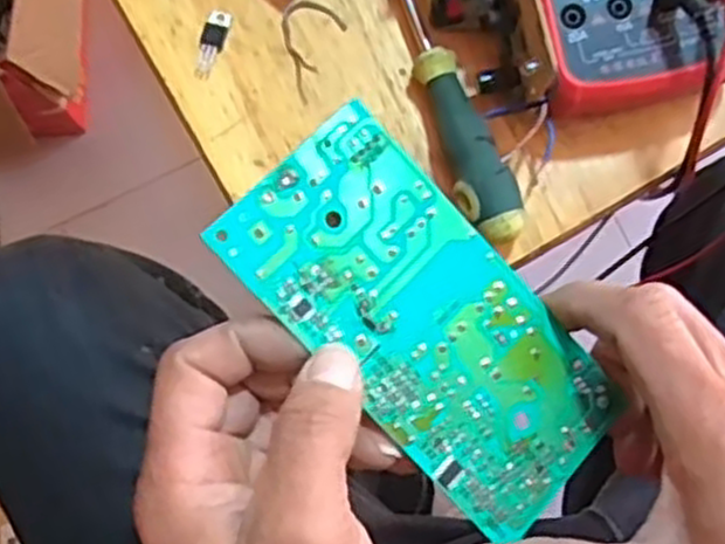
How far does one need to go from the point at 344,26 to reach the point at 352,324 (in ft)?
0.503

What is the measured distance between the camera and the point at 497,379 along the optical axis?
0.308m

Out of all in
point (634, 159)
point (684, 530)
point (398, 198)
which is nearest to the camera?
point (684, 530)

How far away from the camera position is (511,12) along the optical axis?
1.153 feet

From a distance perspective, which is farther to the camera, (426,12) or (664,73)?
(426,12)

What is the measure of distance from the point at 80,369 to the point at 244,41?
0.547ft

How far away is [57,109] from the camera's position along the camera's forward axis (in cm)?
89.9

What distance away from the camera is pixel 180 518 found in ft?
0.856

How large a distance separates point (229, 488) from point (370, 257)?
0.087 meters

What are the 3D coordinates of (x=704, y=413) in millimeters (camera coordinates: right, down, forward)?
(105, 43, 270)

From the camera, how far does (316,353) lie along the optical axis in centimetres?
28.9

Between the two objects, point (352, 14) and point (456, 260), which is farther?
point (352, 14)

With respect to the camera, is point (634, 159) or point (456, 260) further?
point (634, 159)

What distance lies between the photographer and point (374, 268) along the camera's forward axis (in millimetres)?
301

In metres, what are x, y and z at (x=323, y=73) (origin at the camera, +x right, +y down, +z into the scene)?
(-0.017, -0.086, 0.382)

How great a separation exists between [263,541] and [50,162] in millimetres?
782

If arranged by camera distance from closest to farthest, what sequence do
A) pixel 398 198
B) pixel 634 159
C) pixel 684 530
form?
pixel 684 530, pixel 398 198, pixel 634 159

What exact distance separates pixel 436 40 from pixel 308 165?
0.367ft

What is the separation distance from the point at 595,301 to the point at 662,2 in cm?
13.0

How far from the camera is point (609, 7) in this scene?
1.121 ft

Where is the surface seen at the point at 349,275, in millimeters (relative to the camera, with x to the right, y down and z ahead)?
(-4, 1, 298)

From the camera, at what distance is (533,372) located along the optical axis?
313 millimetres

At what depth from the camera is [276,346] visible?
0.953 feet
